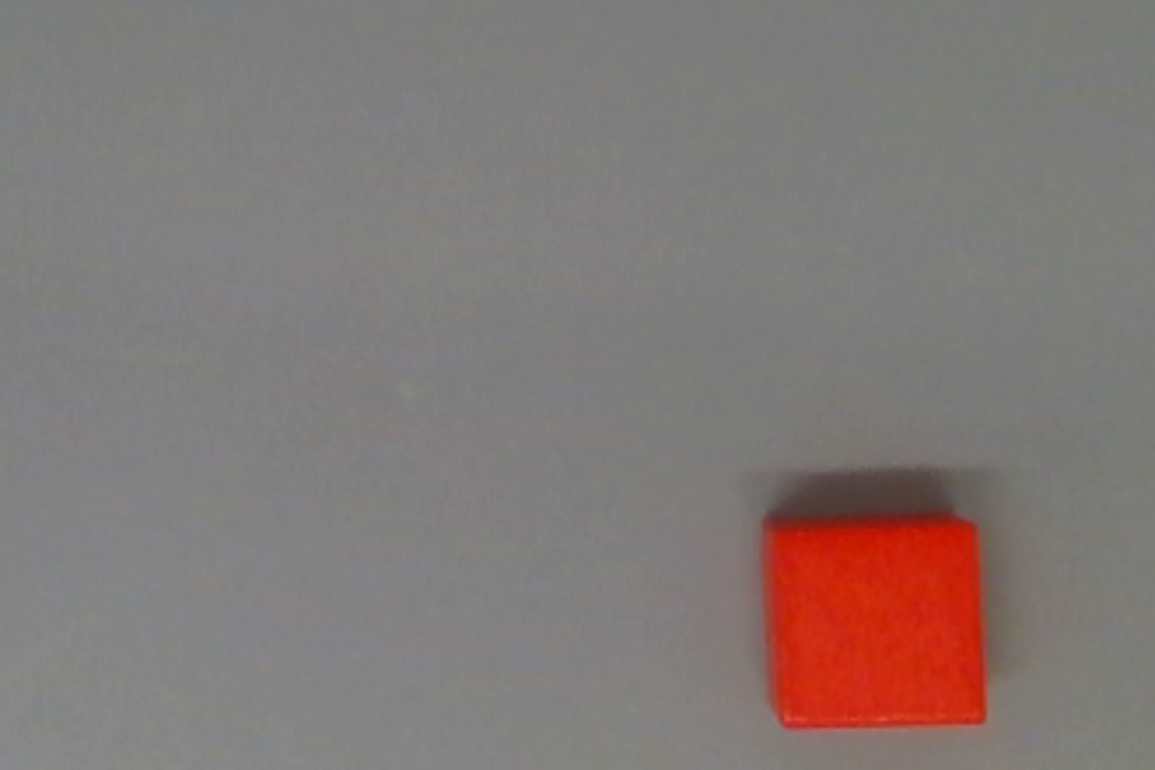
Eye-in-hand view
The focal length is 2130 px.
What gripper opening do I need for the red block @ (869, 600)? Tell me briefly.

In reality, the red block @ (869, 600) is 4.6 centimeters wide.

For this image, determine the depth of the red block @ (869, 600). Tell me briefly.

The distance between the lens and the red block @ (869, 600) is 46.8 centimeters.

